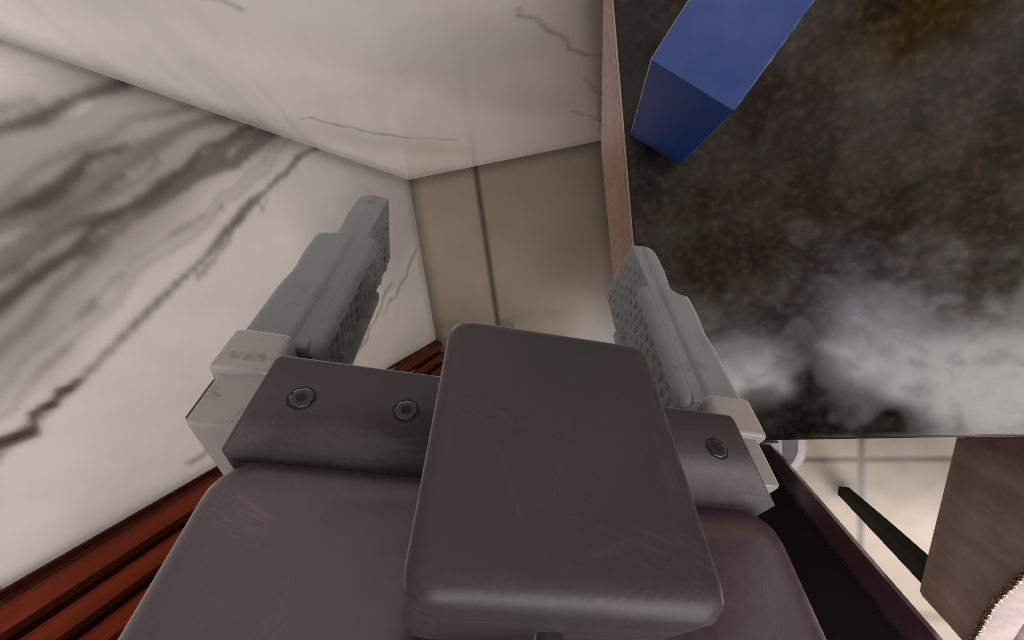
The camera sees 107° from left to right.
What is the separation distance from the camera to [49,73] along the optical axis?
46.0 cm

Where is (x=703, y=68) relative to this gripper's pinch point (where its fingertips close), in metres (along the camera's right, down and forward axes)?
(0.107, -0.110, 0.053)

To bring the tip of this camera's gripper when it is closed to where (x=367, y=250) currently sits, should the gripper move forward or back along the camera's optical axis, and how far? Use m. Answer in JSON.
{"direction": "back", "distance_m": 0.039}

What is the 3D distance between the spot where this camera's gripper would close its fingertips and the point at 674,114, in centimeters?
18.9

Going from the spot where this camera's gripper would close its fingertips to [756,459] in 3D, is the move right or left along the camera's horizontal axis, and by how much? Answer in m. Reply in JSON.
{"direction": "right", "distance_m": 0.058}

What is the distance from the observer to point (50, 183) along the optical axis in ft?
1.48

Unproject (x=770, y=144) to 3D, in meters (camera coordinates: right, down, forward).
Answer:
(0.228, -0.155, 0.334)

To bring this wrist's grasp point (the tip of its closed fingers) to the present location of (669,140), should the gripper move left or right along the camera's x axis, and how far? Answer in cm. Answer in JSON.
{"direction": "right", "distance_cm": 13.0}

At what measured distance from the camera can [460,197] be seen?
130.0 centimetres

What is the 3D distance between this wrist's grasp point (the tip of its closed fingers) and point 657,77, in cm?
16.3

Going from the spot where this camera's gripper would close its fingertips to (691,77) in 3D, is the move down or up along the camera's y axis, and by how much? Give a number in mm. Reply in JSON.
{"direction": "up", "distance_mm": 107}

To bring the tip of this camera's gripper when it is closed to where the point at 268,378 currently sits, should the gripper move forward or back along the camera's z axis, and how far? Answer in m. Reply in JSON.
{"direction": "back", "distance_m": 0.089}

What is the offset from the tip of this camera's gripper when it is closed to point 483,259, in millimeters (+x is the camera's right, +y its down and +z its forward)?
(-98, -183, 1168)

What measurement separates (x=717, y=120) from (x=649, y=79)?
0.05 metres

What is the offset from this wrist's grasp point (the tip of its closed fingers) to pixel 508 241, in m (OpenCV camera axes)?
(-0.010, -0.239, 1.137)

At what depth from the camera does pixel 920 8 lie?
0.30m

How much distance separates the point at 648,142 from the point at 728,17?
14.4cm

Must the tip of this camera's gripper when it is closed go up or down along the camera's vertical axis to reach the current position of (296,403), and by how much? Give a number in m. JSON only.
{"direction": "down", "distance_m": 0.042}

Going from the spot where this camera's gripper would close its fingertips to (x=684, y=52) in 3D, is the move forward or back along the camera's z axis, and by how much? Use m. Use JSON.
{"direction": "forward", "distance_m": 0.054}
